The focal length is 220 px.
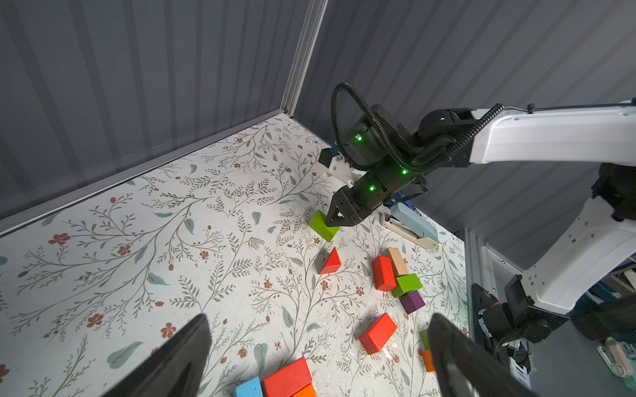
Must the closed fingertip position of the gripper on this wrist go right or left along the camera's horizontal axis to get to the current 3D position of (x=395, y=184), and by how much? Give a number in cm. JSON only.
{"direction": "right", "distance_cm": 12.3}

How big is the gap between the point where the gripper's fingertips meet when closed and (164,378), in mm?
55

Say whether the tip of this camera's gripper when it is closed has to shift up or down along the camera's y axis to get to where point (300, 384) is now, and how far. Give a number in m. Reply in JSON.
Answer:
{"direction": "down", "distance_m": 0.171}

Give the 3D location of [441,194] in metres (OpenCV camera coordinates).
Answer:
(0.397, -0.011, 0.717)

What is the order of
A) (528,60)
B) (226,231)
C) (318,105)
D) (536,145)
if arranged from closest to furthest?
1. (536,145)
2. (226,231)
3. (528,60)
4. (318,105)

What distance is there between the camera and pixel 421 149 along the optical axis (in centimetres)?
31.5

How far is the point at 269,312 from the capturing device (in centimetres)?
34.8

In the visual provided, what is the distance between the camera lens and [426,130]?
1.042ft

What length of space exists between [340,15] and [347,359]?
2.504ft

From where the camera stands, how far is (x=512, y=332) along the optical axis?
0.45 meters

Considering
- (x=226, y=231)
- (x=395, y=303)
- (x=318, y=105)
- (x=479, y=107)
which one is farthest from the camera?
(x=318, y=105)

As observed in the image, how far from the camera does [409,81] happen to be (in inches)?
24.14

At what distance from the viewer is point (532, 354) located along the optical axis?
500 mm

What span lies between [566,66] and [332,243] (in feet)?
2.00

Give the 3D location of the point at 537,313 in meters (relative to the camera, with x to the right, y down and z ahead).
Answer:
(0.403, 0.198, 0.408)

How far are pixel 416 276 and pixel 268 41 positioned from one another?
2.078ft

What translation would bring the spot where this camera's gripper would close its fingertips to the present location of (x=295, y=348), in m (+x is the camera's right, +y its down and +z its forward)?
(-0.033, 0.159, 0.235)

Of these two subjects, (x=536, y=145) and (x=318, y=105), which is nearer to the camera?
(x=536, y=145)

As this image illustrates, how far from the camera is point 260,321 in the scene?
33.4 centimetres

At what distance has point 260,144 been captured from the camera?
1.973ft

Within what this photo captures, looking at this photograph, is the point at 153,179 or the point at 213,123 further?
the point at 213,123

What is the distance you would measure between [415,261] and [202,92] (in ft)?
2.01

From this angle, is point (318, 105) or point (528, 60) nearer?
point (528, 60)

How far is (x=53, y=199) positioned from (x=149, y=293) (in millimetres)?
211

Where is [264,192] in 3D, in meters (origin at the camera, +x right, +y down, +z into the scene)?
(-0.120, -0.012, 0.500)

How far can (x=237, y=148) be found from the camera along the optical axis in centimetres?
55.6

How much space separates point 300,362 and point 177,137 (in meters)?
0.48
